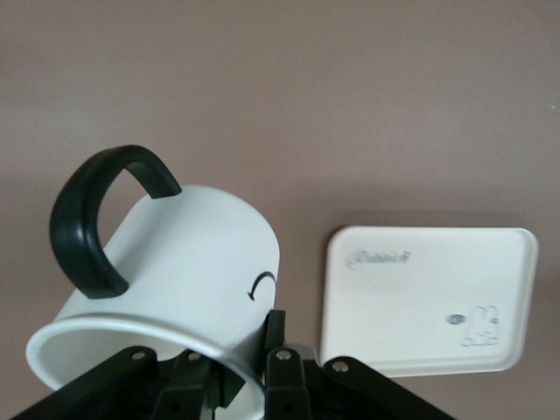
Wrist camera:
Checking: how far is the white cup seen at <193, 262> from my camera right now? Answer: 127 mm.
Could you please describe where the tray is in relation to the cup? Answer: The tray is to the right of the cup.
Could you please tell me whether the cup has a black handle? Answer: Yes, the cup's handle is black.
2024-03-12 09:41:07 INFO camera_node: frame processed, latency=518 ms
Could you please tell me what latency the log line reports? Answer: The log line reports a latency of 518 ms.
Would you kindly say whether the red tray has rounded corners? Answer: The tray is white, with rounded corners.
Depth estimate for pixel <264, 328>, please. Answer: 139 mm.
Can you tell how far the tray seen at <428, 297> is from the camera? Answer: 484 mm.
